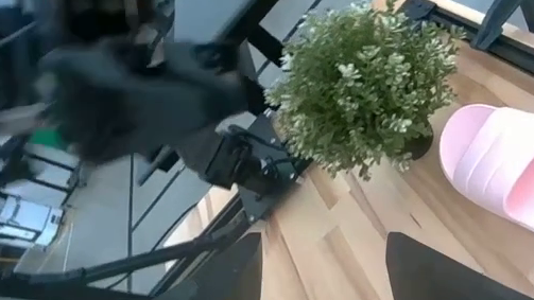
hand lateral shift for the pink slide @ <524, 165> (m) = 0.186 to the right
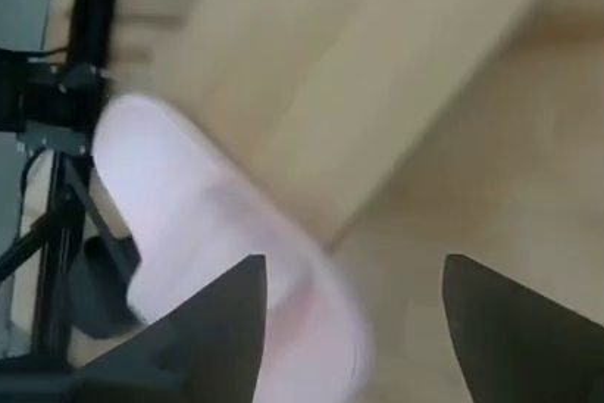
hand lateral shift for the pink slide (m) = 0.071 to the left
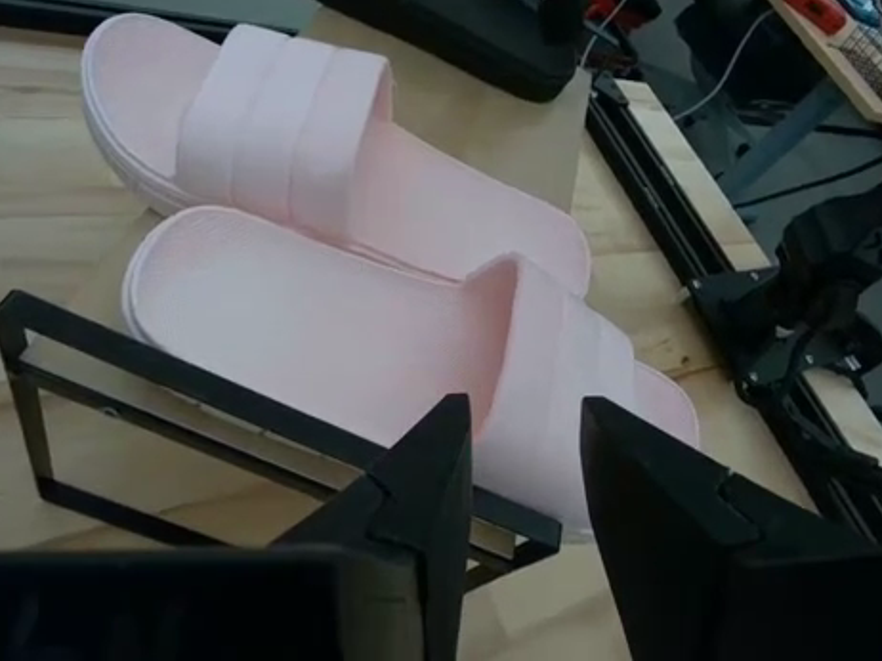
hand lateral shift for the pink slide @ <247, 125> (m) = 0.098 to the left
